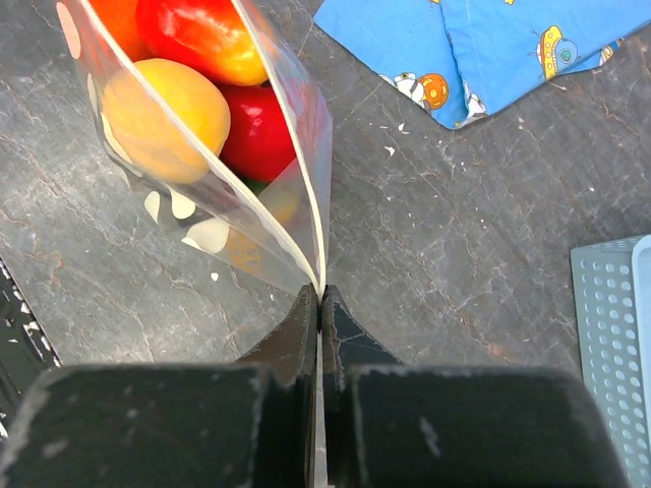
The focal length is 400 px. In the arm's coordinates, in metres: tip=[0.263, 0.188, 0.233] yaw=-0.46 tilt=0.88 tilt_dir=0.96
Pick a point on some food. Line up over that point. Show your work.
Food: pixel (201, 35)
Where the gripper would land: (281, 257)
Error right in the picture ≈ -0.051 m
Error up in the picture ≈ 0.125 m
Picture right, in the arm's axes = (cos(yaw), sin(yaw)) = (cos(-0.46), sin(-0.46)) = (0.896, -0.444)
Picture up, in the arm's axes = (-sin(yaw), cos(yaw)) = (0.444, 0.896)
Move = error right · picture right + error up · picture up = -0.051 · (0.896, -0.444) + 0.125 · (0.444, 0.896) = (0.010, 0.135) m
Target = tip + move = (0.263, 0.188) + (0.010, 0.135) = (0.273, 0.323) m
Distance to move = √(0.010² + 0.135²) = 0.135 m
Lined up before moving (within 0.02 m)? 0.135 ≥ 0.02, so no
